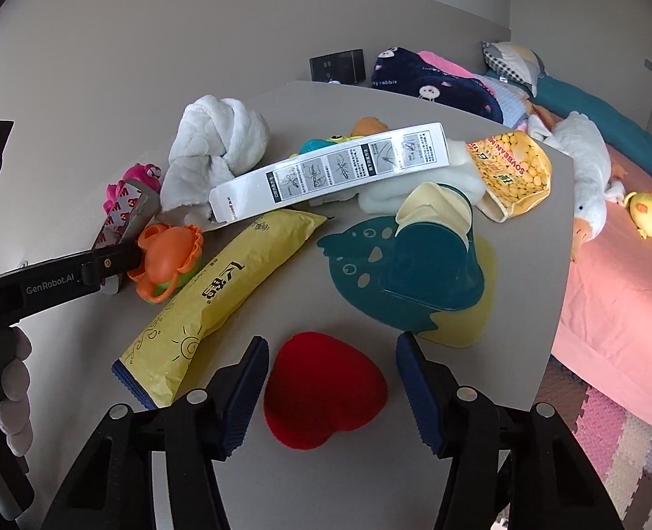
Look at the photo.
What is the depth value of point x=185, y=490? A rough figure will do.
4 cm.

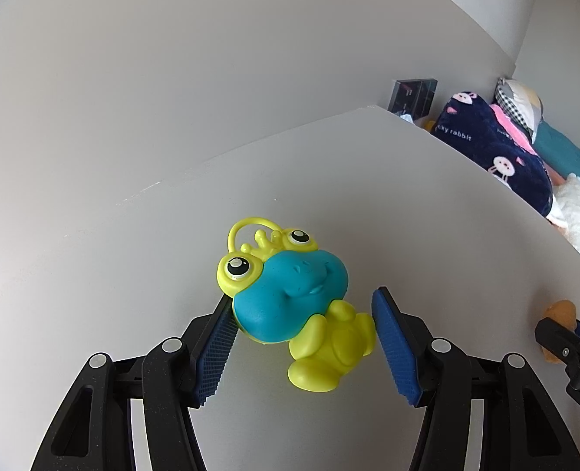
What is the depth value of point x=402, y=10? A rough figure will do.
23 cm.

